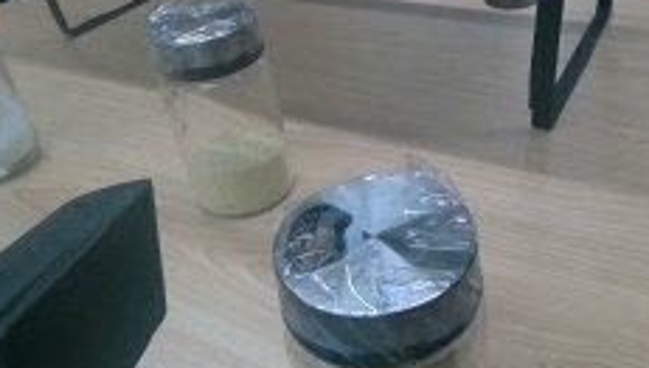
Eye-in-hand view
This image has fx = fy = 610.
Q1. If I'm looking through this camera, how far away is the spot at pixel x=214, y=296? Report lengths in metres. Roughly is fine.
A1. 0.36

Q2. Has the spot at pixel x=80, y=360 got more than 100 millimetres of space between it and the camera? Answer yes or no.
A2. no

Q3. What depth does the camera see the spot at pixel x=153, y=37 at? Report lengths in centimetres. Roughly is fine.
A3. 38

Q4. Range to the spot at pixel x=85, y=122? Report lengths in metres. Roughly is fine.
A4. 0.56

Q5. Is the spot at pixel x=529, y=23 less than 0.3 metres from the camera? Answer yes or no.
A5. no

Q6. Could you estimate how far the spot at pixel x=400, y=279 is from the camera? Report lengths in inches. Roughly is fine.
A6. 7

